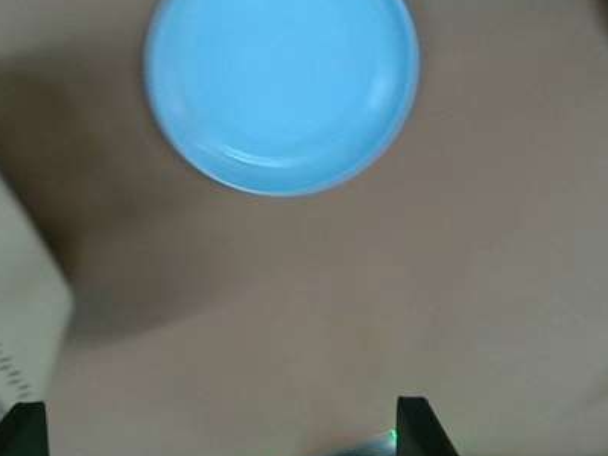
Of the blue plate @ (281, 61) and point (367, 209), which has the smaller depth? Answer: blue plate @ (281, 61)
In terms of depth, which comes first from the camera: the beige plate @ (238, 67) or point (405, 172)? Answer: not in this picture
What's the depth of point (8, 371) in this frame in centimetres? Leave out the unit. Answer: 37.8
